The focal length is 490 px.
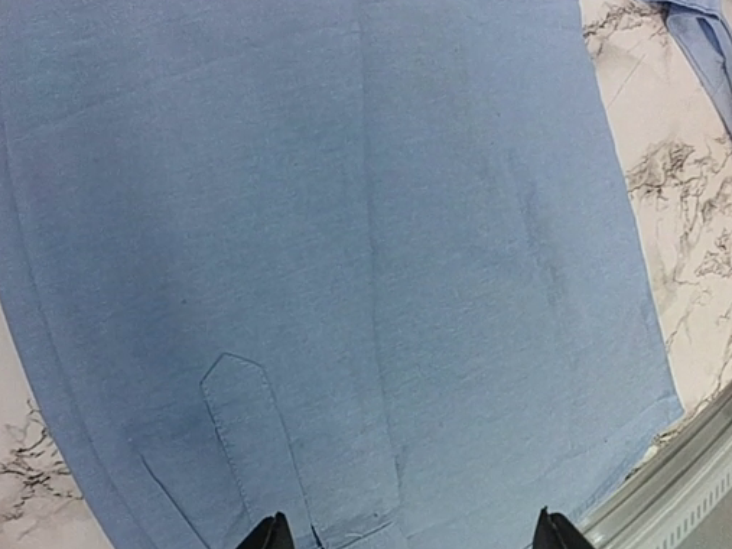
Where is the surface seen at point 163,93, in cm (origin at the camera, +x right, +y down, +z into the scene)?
(-9.2, -8.1, 19.8)

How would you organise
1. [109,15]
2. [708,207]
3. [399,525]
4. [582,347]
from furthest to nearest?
[708,207] > [582,347] > [399,525] > [109,15]

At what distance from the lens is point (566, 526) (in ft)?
0.257

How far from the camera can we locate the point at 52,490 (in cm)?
18.3

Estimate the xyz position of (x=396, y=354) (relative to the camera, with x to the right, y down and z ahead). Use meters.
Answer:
(0.014, 0.038, 0.231)

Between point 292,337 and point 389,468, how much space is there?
0.269 feet

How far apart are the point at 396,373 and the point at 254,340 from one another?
0.227 feet

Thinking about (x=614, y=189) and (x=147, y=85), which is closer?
(x=147, y=85)

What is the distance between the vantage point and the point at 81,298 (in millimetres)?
187

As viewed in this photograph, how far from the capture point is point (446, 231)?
9.39 inches

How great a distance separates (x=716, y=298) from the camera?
33.0 cm

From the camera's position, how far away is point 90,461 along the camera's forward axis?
18.7 centimetres

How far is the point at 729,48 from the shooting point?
0.338 meters

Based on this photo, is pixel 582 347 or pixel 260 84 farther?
pixel 582 347

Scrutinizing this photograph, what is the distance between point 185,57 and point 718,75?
42.8 cm

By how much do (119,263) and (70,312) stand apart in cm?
3.1

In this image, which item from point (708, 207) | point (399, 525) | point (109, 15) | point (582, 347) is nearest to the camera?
point (109, 15)

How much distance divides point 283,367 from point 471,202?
0.405 feet

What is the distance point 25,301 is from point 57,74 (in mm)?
101

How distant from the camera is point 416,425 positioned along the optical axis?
23.5 centimetres

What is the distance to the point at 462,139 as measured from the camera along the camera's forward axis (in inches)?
9.49

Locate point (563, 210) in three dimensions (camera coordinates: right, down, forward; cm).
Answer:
(11.4, -3.8, 26.5)

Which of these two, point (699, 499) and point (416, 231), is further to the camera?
point (699, 499)
